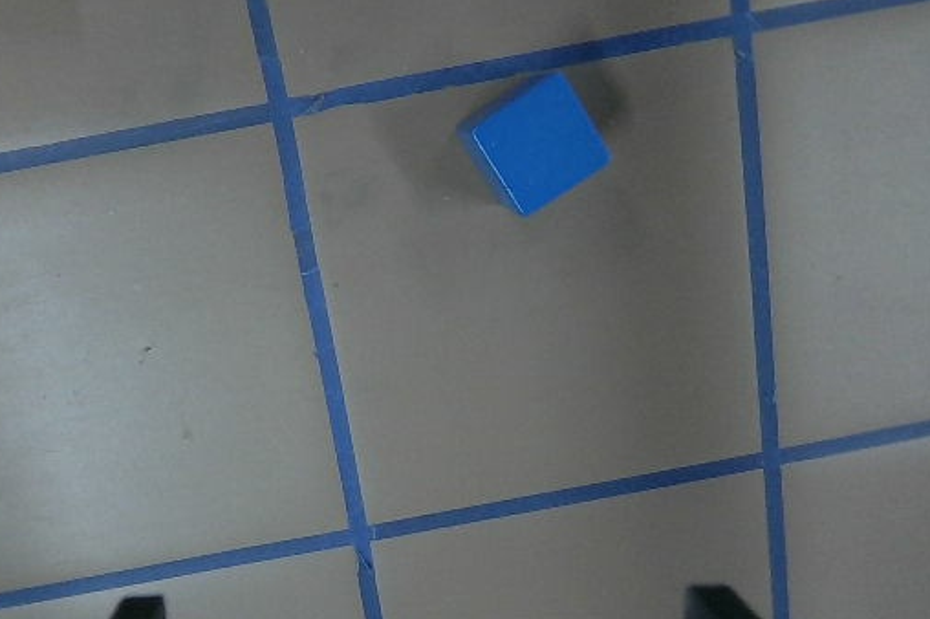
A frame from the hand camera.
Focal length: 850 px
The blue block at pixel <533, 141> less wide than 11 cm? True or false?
True

